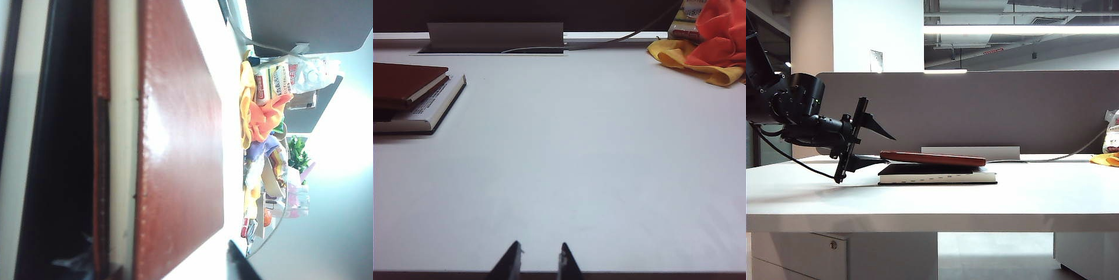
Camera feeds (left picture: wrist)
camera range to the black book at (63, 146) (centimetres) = 11
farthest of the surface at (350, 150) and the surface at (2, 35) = surface at (350, 150)
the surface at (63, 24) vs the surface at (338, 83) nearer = surface at (63, 24)
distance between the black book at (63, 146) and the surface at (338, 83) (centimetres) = 123
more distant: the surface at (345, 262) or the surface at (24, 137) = surface at (345, 262)
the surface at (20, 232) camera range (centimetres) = 9
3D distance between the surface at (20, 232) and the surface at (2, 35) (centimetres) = 8
